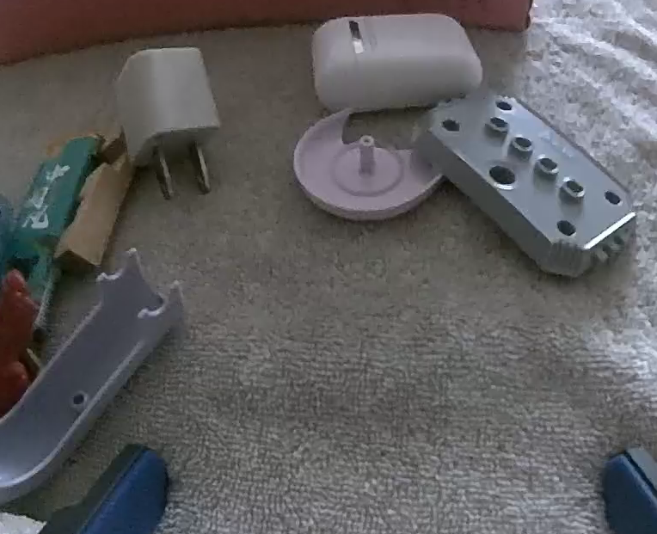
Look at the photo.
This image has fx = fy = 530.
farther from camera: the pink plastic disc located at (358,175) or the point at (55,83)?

the point at (55,83)

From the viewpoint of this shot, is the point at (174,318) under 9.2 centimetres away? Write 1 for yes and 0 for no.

0

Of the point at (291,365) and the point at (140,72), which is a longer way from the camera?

the point at (140,72)

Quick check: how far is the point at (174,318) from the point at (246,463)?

~3.8 centimetres

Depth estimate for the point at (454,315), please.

~12.0 centimetres

